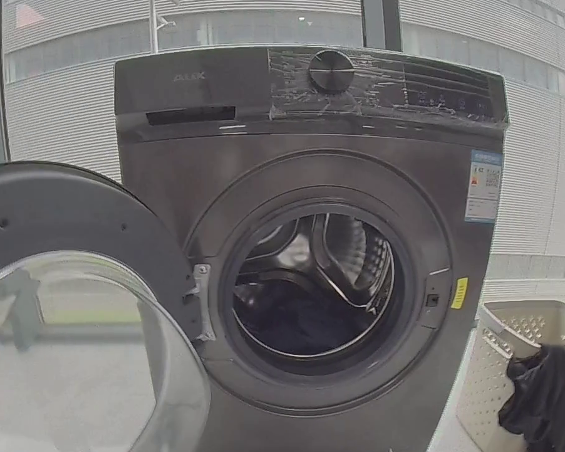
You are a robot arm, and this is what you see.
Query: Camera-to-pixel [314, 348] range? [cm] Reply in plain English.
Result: It's 63.7 centimeters away.
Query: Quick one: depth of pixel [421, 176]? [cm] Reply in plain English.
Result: Around 47.6 centimeters.
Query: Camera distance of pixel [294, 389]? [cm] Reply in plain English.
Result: Close to 52.6 centimeters.
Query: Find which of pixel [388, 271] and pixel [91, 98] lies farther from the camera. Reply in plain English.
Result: Pixel [91, 98] is more distant.
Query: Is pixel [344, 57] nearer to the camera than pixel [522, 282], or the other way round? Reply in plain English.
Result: Looks like pixel [344, 57].
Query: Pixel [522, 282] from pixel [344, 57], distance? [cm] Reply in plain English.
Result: Somewhere around 165.0 centimeters.
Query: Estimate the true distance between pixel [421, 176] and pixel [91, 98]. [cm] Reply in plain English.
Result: I'd say 113.9 centimeters.
